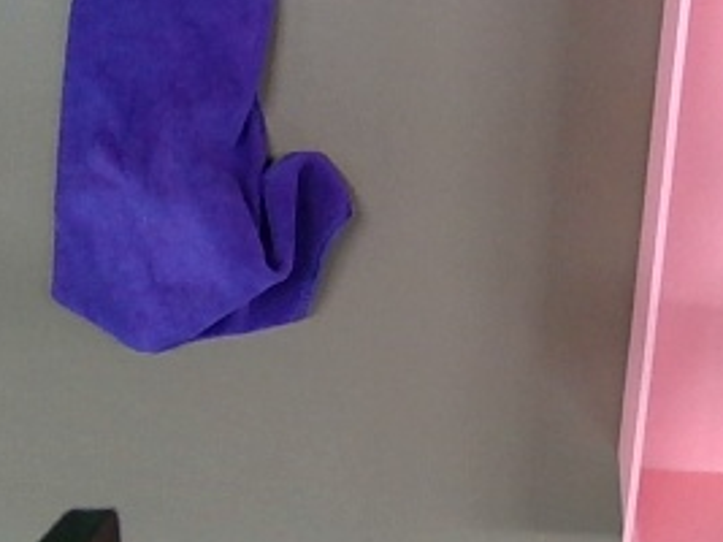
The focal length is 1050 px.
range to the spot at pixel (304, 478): 64 centimetres
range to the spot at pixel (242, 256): 56 centimetres
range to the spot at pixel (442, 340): 60 centimetres
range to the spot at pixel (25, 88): 58 centimetres
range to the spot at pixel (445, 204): 57 centimetres
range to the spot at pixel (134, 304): 59 centimetres
